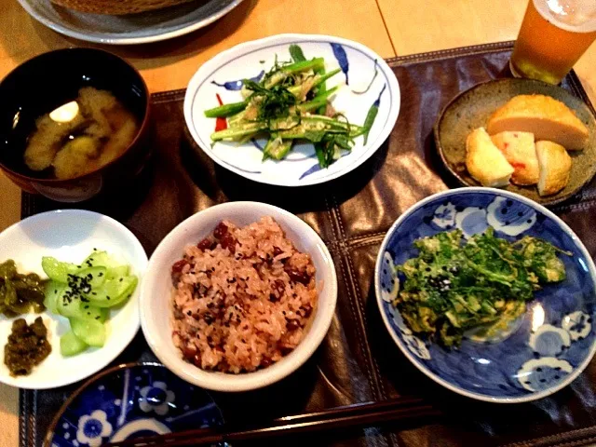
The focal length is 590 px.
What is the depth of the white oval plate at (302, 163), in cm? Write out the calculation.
Endpoints: (182, 110), (400, 110)
Actual size ~ 18.4 cm
Size in the image = 400 - 182 = 218 px
Distance = focal length * actual size / size in the image = 590 * 18.4 / 218 = 49.8 cm
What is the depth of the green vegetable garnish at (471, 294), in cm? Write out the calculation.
Endpoints: (397, 275), (566, 275)
Actual size ~ 11.5 cm
Size in the image = 566 - 397 = 169 px
Distance = focal length * actual size / size in the image = 590 * 11.5 / 169 = 40.1 cm
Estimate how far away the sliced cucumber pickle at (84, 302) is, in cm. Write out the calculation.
Endpoints: (96, 249), (96, 348)
Actual size ~ 6.7 cm
Size in the image = 348 - 249 = 99 px
Distance = focal length * actual size / size in the image = 590 * 6.7 / 99 = 39.9 cm
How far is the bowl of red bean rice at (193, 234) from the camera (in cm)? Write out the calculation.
Endpoints: (139, 296), (336, 296)
Actual size ~ 12.7 cm
Size in the image = 336 - 139 = 197 px
Distance = focal length * actual size / size in the image = 590 * 12.7 / 197 = 38.0 cm
